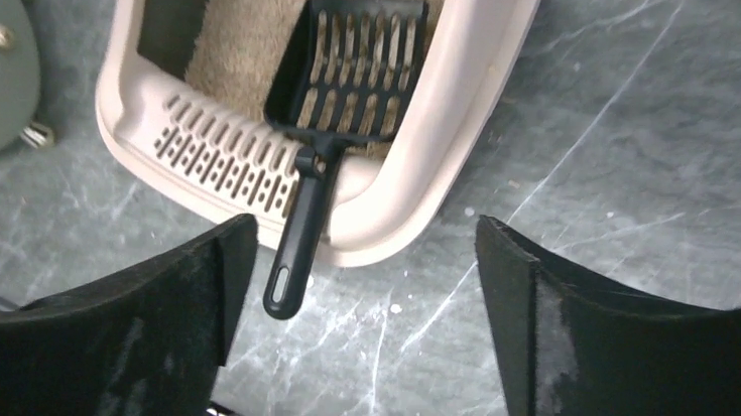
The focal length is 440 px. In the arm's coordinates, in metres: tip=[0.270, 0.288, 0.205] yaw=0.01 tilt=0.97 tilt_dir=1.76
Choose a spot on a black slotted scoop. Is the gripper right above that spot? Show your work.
Black slotted scoop: at (346, 79)
Spot straight below the gripper: (426, 217)
Error right in the image ≈ -0.067 m
Error up in the image ≈ 0.103 m
Image right, in the arm's axes = (cos(yaw), sin(yaw)) = (cos(0.01), sin(0.01)) = (1.000, 0.010)
Image up, in the arm's axes = (-sin(yaw), cos(yaw)) = (-0.010, 1.000)
Move = error right * image right + error up * image up = -0.067 * (1.000, 0.010) + 0.103 * (-0.010, 1.000) = (-0.068, 0.102) m
Target = tip + move = (0.270, 0.288) + (-0.068, 0.102) = (0.202, 0.390) m
Length of the move = sqrt((-0.068)^2 + 0.102^2) = 0.123 m
Lined up (within 0.02 m)? 0.123 >= 0.02, so no
